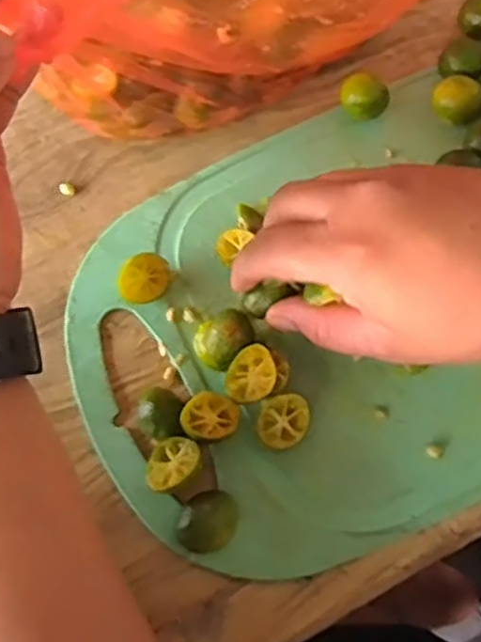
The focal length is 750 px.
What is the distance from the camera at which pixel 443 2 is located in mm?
441

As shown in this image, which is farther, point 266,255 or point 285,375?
point 285,375

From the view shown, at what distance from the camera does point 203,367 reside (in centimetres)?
36.0

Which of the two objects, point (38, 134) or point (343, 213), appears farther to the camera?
point (38, 134)

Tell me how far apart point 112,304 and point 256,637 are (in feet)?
0.543

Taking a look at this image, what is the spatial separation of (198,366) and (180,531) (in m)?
0.077

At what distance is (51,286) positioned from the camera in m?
0.375

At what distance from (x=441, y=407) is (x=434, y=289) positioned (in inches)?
3.60

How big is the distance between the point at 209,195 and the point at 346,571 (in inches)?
7.67

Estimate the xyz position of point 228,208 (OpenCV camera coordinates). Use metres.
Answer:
(-0.006, -0.059, 0.390)

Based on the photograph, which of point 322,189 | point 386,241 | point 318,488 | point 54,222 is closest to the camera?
point 386,241

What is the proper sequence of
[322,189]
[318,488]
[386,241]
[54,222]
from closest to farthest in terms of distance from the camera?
[386,241]
[322,189]
[318,488]
[54,222]

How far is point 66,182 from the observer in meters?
0.393

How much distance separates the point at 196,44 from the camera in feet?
1.097

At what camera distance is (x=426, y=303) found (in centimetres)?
28.8

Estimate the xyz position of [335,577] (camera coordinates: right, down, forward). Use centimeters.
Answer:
(4.1, 11.1, 33.3)

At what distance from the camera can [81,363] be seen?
36.1 centimetres

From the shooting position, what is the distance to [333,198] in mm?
302

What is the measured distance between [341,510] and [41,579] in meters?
0.141

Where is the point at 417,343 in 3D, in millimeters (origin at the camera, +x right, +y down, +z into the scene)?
(70, 9, 299)

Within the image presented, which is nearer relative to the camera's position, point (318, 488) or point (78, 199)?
point (318, 488)

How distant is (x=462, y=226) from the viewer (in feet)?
0.927

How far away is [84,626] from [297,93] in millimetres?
295
